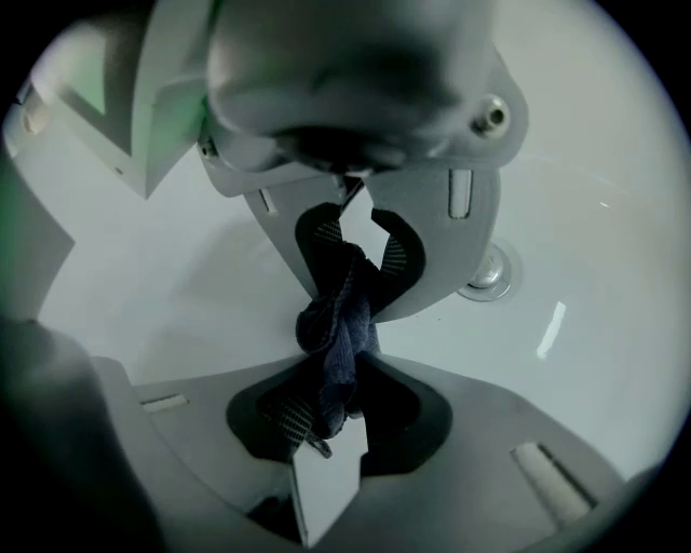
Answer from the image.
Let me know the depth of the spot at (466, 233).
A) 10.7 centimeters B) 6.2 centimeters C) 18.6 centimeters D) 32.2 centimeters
B
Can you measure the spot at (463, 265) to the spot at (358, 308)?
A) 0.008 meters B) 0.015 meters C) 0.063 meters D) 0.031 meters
C
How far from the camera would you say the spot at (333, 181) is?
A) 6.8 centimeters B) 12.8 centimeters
A
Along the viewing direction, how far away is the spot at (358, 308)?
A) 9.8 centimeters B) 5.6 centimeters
A
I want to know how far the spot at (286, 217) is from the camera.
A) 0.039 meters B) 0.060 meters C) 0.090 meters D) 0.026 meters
C
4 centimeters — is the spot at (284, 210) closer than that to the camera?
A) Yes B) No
B
